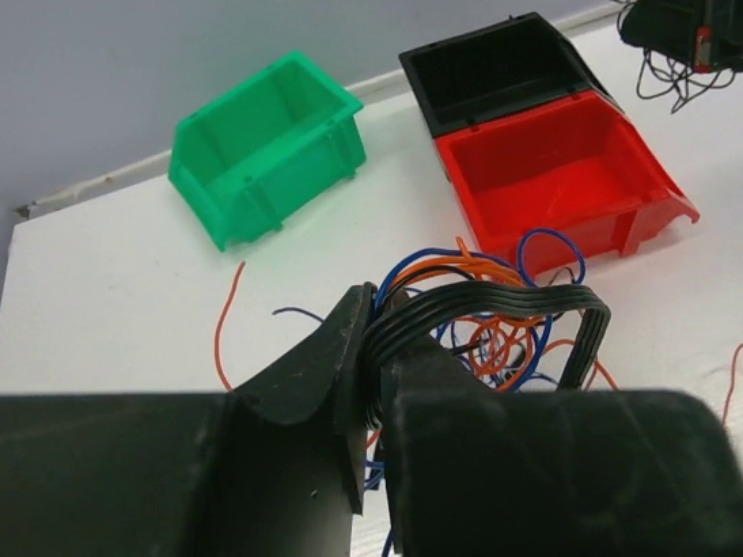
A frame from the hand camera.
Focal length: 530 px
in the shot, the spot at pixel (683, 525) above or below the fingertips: below
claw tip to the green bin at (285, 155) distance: 33.6 cm
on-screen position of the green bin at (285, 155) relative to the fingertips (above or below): above
